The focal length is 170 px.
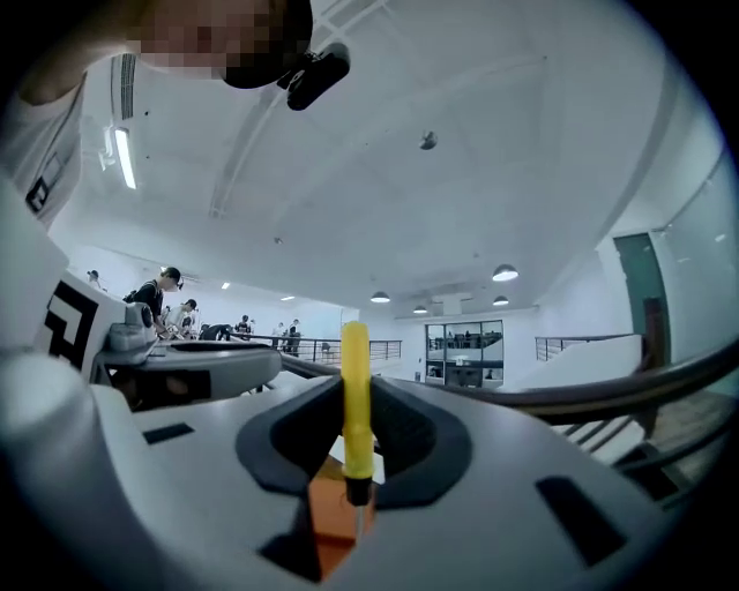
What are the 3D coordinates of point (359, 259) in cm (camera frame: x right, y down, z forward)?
(-15.1, -86.0, 404.2)

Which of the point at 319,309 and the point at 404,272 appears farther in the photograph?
the point at 319,309

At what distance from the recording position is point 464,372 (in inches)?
209.43

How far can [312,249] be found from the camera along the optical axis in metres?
3.642

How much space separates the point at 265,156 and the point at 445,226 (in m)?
3.004

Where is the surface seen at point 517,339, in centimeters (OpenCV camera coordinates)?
(481.5, 140.9, 441.1)

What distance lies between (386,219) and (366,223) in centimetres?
35.6

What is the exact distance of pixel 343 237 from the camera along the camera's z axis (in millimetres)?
3350

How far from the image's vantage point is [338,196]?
2.461 metres

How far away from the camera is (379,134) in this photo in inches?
61.82

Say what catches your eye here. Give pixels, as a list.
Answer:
- orange box (329, 525)
- screwdriver (356, 399)

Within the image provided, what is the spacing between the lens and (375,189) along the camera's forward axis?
232.4 cm

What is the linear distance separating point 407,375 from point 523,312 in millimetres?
4507

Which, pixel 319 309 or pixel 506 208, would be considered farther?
pixel 319 309

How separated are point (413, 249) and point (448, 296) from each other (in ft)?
8.653

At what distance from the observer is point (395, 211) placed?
8.838 feet

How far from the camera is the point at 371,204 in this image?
2.594m
